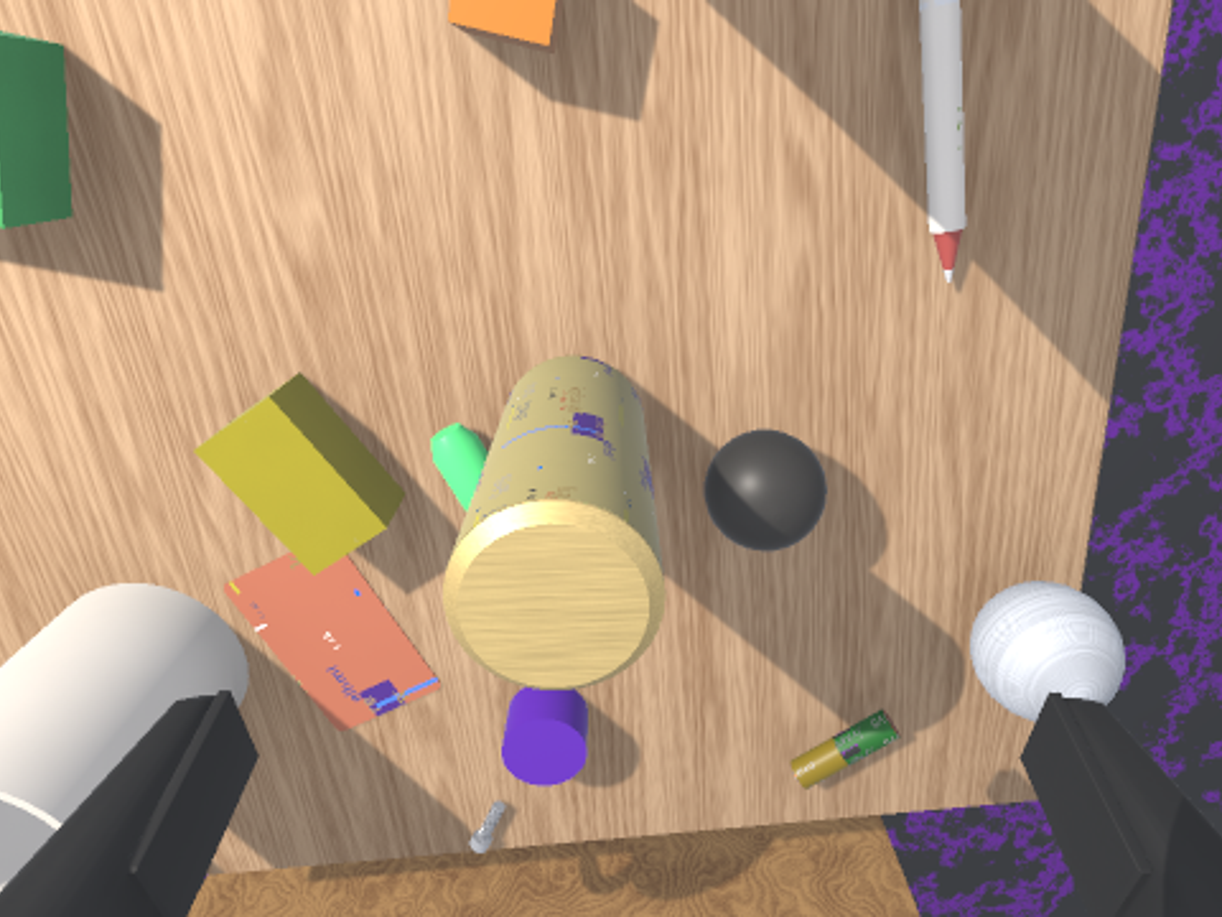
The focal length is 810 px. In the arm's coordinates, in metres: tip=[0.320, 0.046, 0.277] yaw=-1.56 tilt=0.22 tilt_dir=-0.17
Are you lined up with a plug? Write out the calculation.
Plug: at (459, 459)
Where the gripper would land: (619, 345)
Offset right in the picture ~ -0.059 m
Offset up in the picture ~ -0.038 m
Picture right, in the arm's axes = (cos(yaw), sin(yaw)) = (cos(-1.56), sin(-1.56)) = (0.011, -1.000)
Picture up, in the arm's axes = (-sin(yaw), cos(yaw)) = (1.000, 0.011)
Move = offset right * picture right + offset up * picture up = -0.059 * (0.011, -1.000) + (-0.038) * (1.000, 0.011) = (-0.039, 0.059) m
Goal = tip + move = (0.320, 0.046) + (-0.039, 0.059) = (0.281, 0.105) m
Distance to move = sqrt((-0.039)**2 + 0.059**2) = 0.071 m
Lined up (within 0.02 m)? 0.071 >= 0.02, so no
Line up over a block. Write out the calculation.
Block: at (304, 475)
Where the gripper would land: (619, 345)
Offset right in the picture ~ -0.112 m
Offset up in the picture ~ -0.039 m
Picture right, in the arm's axes = (cos(yaw), sin(yaw)) = (cos(-1.56), sin(-1.56)) = (0.011, -1.000)
Picture up, in the arm's axes = (-sin(yaw), cos(yaw)) = (1.000, 0.011)
Move = offset right * picture right + offset up * picture up = -0.112 * (0.011, -1.000) + (-0.039) * (1.000, 0.011) = (-0.040, 0.112) m
Goal = tip + move = (0.320, 0.046) + (-0.040, 0.112) = (0.280, 0.158) m
Distance to move = sqrt((-0.040)**2 + 0.112**2) = 0.119 m
Already lined up (within 0.02 m)? 0.119 >= 0.02, so no
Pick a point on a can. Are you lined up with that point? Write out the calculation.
Can: at (561, 536)
Where the gripper would land: (619, 345)
Offset right in the picture ~ -0.015 m
Offset up in the picture ~ -0.010 m
Picture right, in the arm's axes = (cos(yaw), sin(yaw)) = (cos(-1.56), sin(-1.56)) = (0.011, -1.000)
Picture up, in the arm's axes = (-sin(yaw), cos(yaw)) = (1.000, 0.011)
Move = offset right * picture right + offset up * picture up = -0.015 * (0.011, -1.000) + (-0.010) * (1.000, 0.011) = (-0.010, 0.015) m
Goal = tip + move = (0.320, 0.046) + (-0.010, 0.015) = (0.310, 0.061) m
Distance to move = sqrt((-0.010)**2 + 0.015**2) = 0.018 m
Lined up (within 0.02 m)? 0.018 < 0.02, so yes
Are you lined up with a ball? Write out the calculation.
Ball: at (765, 490)
Where the gripper would land: (619, 345)
Offset right in the picture ~ 0.050 m
Offset up in the picture ~ -0.042 m
Picture right, in the arm's axes = (cos(yaw), sin(yaw)) = (cos(-1.56), sin(-1.56)) = (0.011, -1.000)
Picture up, in the arm's axes = (-sin(yaw), cos(yaw)) = (1.000, 0.011)
Move = offset right * picture right + offset up * picture up = 0.050 * (0.011, -1.000) + (-0.042) * (1.000, 0.011) = (-0.041, -0.050) m
Goal = tip + move = (0.320, 0.046) + (-0.041, -0.050) = (0.279, -0.004) m
Distance to move = sqrt((-0.041)**2 + (-0.050)**2) = 0.065 m
Lined up (within 0.02 m)? 0.065 >= 0.02, so no
